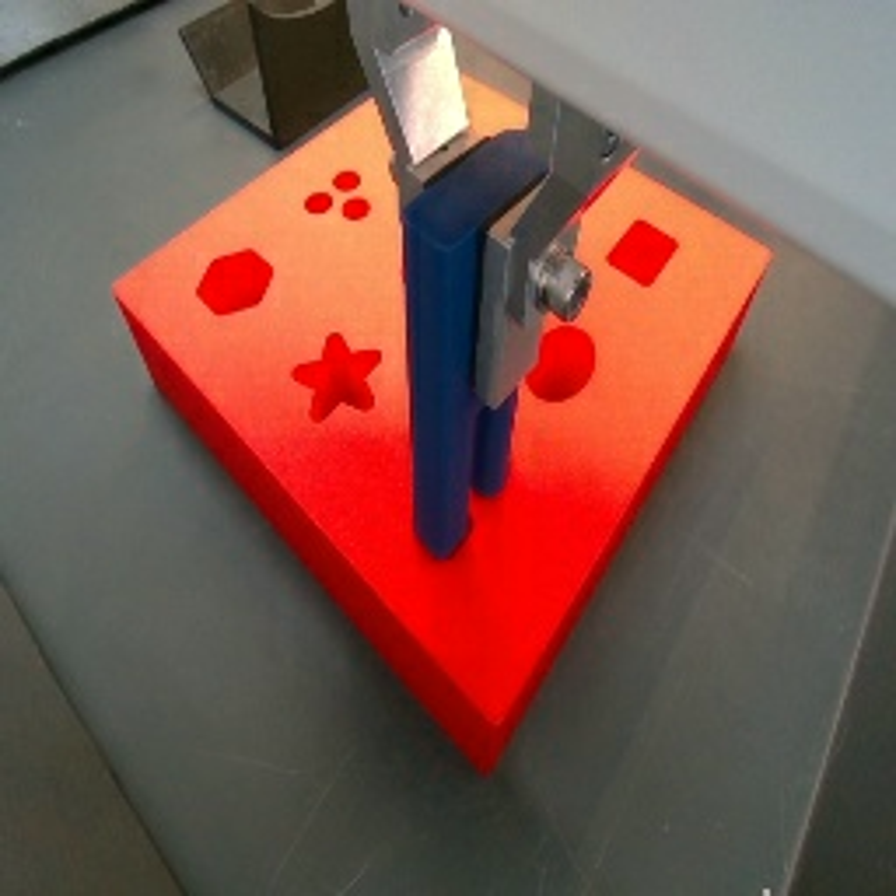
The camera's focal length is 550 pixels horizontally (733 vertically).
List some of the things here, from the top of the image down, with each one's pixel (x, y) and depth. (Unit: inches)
- dark metal bracket: [278, 68]; 14.5 in
- red shape sorter block: [274, 323]; 9.6 in

